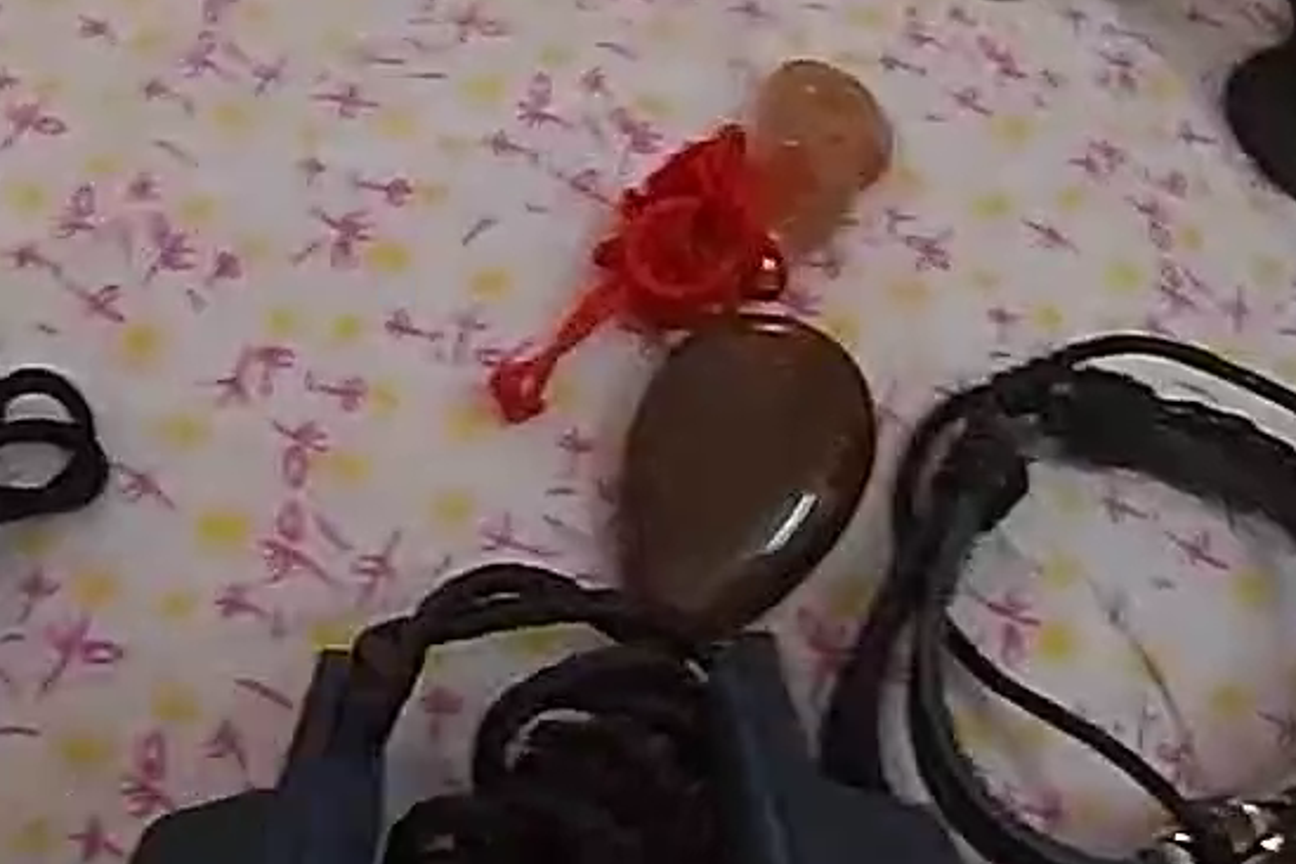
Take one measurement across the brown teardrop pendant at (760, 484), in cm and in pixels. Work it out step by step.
Actual span ≈ 2.4 cm
Edge pixels: (628, 421), (848, 526)
Apparent span = √((848 − 628)² + (526 − 421)²) = 244 px
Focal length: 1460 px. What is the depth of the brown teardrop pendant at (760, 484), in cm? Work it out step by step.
Distance = focal length × actual span / apparent span = 1460 × 2.4 / 244 = 14.4 cm
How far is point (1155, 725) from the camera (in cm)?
13.6
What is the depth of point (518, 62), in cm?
17.9
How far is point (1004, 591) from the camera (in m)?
0.144
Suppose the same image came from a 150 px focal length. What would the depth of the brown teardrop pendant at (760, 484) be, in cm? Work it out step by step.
Distance = focal length × actual span / apparent span = 150 × 2.4 / 244 = 1.5 cm
